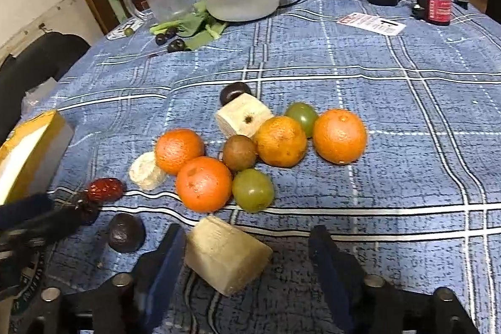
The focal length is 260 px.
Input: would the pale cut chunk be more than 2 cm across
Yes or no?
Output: Yes
